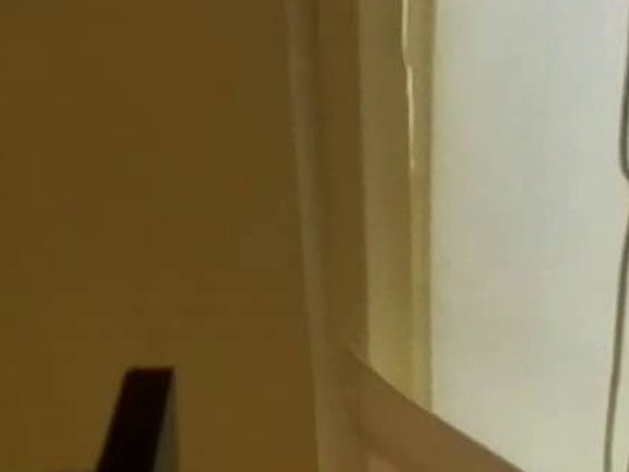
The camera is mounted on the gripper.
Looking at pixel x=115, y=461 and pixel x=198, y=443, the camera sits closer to pixel x=115, y=461.
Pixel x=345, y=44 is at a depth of 9.7 inches.
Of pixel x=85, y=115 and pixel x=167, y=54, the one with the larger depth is pixel x=85, y=115.
